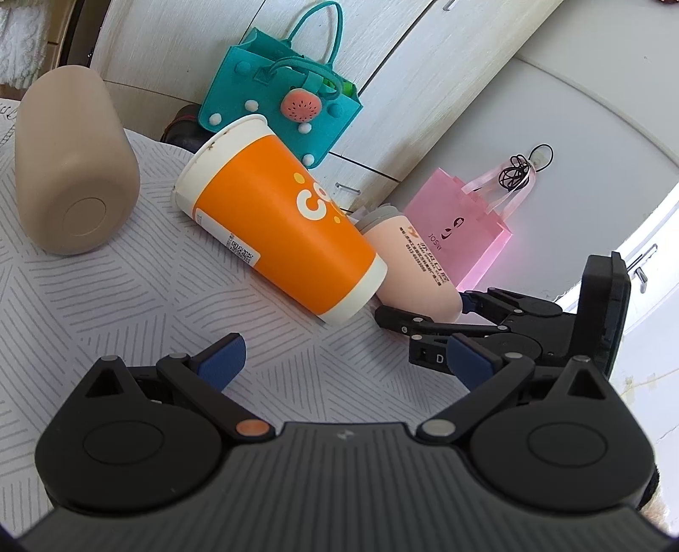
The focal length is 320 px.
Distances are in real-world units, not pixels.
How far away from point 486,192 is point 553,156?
21.6cm

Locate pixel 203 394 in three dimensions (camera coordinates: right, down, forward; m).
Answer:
(-0.037, 0.035, 0.072)

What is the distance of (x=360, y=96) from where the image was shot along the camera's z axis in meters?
0.784

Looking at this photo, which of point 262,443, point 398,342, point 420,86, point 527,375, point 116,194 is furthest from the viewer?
point 420,86

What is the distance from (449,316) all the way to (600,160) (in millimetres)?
664

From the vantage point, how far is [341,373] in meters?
0.205

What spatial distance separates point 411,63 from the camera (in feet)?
2.398

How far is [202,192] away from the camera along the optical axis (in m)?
0.166

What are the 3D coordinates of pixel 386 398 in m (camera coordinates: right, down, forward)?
(0.031, 0.099, 0.213)

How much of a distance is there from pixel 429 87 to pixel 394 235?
0.767 metres

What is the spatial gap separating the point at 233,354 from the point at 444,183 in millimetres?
817

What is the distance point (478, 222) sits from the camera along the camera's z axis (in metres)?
0.735

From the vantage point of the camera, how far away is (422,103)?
2.790ft

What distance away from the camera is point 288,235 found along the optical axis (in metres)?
0.180

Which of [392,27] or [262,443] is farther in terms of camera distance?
[392,27]

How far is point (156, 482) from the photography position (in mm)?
38

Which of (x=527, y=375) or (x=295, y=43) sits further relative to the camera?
(x=295, y=43)
